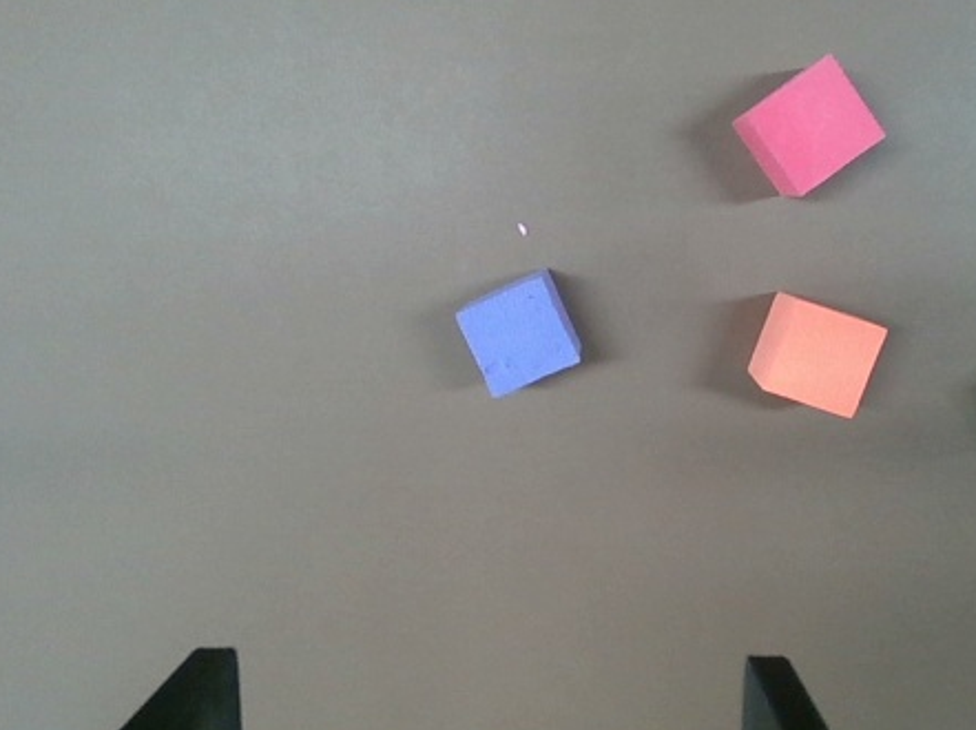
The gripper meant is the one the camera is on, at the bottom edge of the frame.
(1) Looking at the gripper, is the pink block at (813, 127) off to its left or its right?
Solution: right
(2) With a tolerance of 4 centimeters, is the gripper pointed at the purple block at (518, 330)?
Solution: no
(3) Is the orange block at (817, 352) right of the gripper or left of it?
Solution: right
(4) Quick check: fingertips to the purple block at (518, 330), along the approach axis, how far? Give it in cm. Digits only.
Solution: 38.0
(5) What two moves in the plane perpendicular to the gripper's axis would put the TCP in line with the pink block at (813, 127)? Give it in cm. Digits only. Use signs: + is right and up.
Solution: (16.7, 17.8)
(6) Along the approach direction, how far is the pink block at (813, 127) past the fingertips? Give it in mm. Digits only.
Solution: 358
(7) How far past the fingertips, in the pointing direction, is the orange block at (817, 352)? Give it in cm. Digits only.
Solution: 37.0
